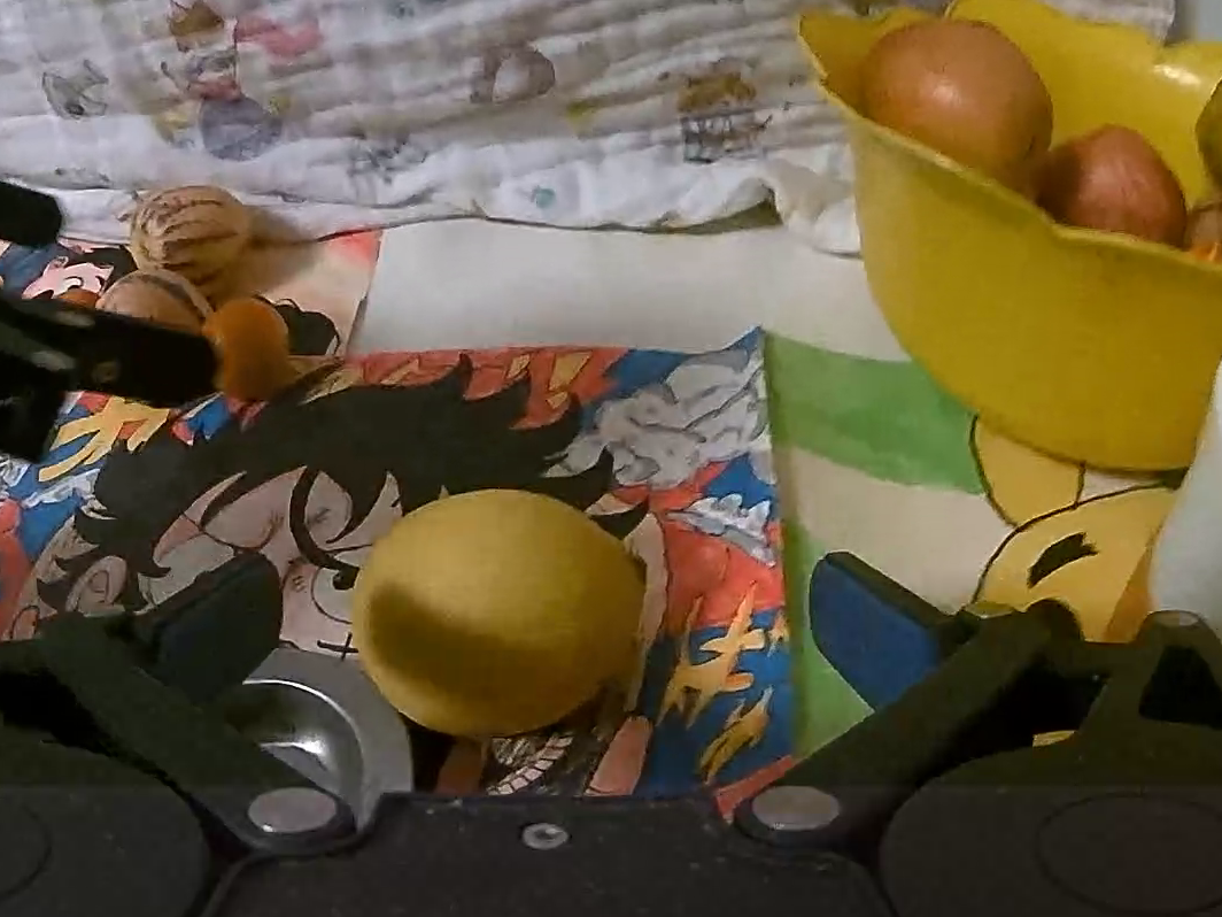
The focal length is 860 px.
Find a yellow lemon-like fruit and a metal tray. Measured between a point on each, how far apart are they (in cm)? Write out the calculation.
Yellow lemon-like fruit: at (494, 608), depth ≈ 16.7 cm
Metal tray: at (316, 711), depth ≈ 18.6 cm
Gap in the image plane ≈ 5.5 cm
Depth gap = 18.6 - 16.7 = 1.9 cm
Total distance = sqrt(gap in the image plane^2 + depth gap^2) = sqrt(5.5^2 + 1.9^2) = 5.8 cm
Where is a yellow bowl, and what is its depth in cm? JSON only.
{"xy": [1088, 344], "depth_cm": 18.3}
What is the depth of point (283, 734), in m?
0.187
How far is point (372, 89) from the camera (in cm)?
35.0
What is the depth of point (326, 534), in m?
0.242
